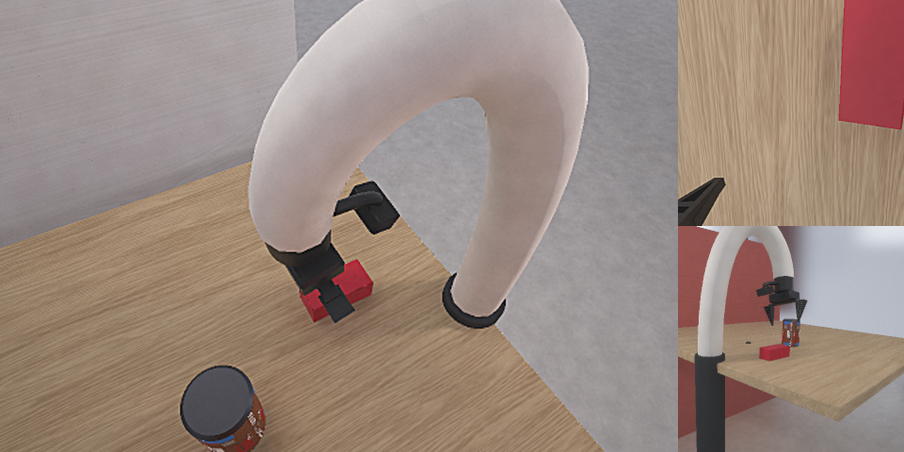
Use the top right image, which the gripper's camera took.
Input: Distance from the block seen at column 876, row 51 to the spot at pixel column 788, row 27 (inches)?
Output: ~3.7 in
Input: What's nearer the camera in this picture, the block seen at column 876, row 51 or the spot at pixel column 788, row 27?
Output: the block seen at column 876, row 51
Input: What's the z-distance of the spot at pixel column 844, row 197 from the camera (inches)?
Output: ~9.8 in
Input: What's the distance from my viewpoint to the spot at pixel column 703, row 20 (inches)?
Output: ~10.2 in
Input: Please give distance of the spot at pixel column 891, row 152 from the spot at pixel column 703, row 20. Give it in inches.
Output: ~8.3 in
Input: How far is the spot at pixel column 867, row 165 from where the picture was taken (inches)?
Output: ~8.9 in
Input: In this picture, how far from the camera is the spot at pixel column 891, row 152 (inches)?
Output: ~8.3 in
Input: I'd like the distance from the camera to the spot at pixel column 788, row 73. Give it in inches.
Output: ~9.3 in
